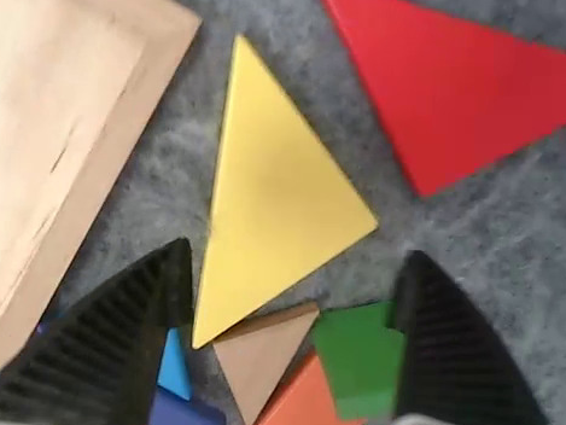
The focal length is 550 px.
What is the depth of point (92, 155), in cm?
14.8
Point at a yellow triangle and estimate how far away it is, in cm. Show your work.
Location: (289, 211)
Edge pixels: (214, 191), (371, 214)
Size in pixels = √((371 − 214)² + (214 − 191)²) = 159 px
True size ≈ 4.6 cm
Distance = focal length × true size / size in pixels = 550 × 4.6 / 159 = 15.9 cm
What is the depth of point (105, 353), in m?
0.09
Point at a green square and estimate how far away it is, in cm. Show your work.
Location: (361, 353)
Edge pixels: (352, 308), (370, 416)
Size in pixels = √((370 − 352)² + (416 − 308)²) = 109 px
True size ≈ 3.2 cm
Distance = focal length × true size / size in pixels = 550 × 3.2 / 109 = 16.1 cm
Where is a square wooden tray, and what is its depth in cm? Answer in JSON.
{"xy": [7, 63], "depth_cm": 14.8}
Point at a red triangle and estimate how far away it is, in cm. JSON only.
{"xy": [466, 93], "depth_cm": 14.9}
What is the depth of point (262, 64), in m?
0.15
